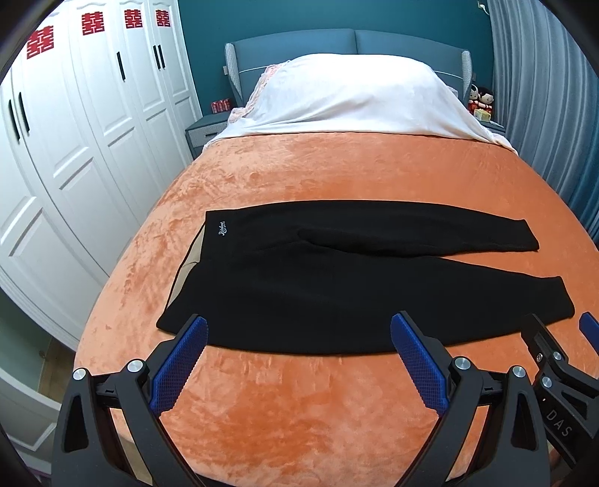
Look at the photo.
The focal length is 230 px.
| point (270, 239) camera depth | 471 mm |
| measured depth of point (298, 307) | 367 mm |
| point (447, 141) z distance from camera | 860 mm |
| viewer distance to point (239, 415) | 254 mm |
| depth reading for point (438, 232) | 453 mm |
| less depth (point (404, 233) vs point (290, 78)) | point (404, 233) |
